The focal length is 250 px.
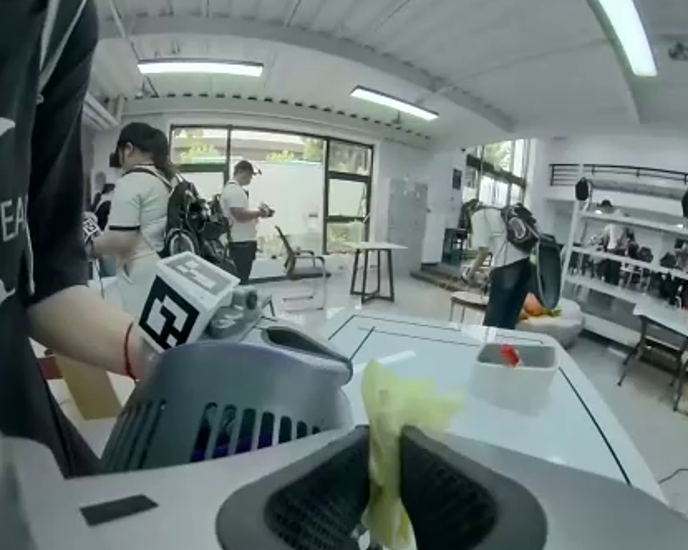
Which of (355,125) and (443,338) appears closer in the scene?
(443,338)

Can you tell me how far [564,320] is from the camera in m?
1.86

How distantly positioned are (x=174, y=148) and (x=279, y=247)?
7.979 feet

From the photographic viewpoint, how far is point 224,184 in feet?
13.13

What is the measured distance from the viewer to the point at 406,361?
0.46 meters

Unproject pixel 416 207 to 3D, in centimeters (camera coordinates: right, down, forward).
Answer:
(135.7, -130.4, 459.1)

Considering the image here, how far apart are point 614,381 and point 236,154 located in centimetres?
564.7

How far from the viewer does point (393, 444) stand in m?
0.09

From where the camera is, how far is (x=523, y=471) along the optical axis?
0.206ft

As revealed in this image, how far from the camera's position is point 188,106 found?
10.429ft

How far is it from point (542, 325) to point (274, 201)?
4306mm

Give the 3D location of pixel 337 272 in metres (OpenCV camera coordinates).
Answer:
(-0.122, -0.047, 4.522)

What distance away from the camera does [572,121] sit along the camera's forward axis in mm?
2269

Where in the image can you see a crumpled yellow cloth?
(392, 411)

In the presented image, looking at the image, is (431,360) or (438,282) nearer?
(431,360)

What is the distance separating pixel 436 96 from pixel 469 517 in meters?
3.82

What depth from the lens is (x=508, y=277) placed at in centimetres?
142.3

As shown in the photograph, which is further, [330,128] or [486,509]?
[330,128]
